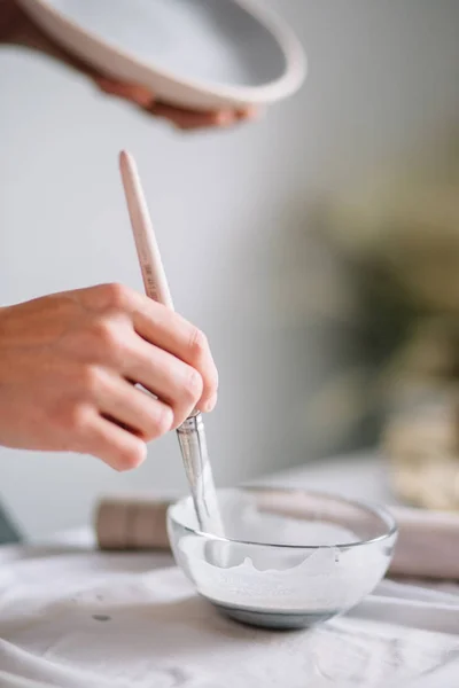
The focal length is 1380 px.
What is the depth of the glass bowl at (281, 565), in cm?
65.8
